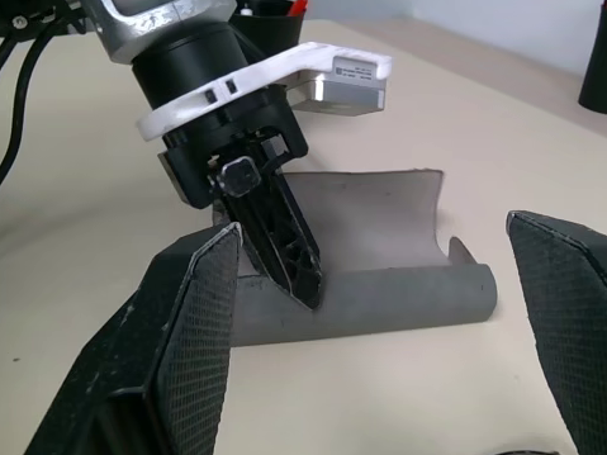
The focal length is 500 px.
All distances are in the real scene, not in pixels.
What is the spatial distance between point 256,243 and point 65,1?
0.141 metres

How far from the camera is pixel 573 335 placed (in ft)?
0.244

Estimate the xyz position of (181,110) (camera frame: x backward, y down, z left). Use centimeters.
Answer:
(-20.5, -4.8, 5.0)

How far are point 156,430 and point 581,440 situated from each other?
0.204 feet

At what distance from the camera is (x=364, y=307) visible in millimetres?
267

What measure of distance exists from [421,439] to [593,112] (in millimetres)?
549

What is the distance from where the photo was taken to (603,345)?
0.067 m

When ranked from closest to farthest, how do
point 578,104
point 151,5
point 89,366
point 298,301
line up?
1. point 89,366
2. point 151,5
3. point 298,301
4. point 578,104

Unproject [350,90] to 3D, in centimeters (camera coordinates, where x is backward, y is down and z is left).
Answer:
(-22.8, -6.4, -2.2)

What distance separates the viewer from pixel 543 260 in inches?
3.39

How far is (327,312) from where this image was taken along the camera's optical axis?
262 millimetres

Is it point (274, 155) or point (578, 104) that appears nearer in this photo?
point (274, 155)

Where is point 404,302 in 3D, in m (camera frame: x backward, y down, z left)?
(-0.271, 0.041, -0.056)

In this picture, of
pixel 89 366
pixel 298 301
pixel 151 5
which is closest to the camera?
pixel 89 366

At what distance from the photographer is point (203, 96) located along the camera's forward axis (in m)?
0.205

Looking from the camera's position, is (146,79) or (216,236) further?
(146,79)

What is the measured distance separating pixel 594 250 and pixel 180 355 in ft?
0.204

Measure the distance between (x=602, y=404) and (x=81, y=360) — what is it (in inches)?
2.78

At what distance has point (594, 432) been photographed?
7.0 cm

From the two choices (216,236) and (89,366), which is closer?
(89,366)

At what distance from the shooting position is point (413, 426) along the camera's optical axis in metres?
0.226

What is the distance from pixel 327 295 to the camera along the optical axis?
26.6cm
